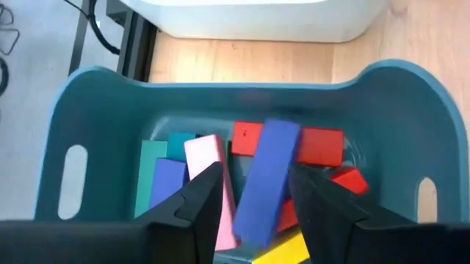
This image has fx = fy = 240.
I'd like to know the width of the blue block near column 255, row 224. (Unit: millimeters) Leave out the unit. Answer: 23
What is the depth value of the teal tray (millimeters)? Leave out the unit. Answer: 118
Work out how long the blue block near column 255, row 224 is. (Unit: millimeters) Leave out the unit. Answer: 76
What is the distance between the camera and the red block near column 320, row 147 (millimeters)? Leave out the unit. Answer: 153
